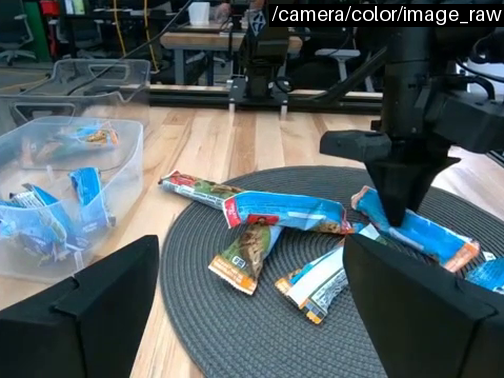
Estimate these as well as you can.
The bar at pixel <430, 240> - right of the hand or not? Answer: yes
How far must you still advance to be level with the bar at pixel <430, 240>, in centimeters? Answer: approximately 19.1 cm
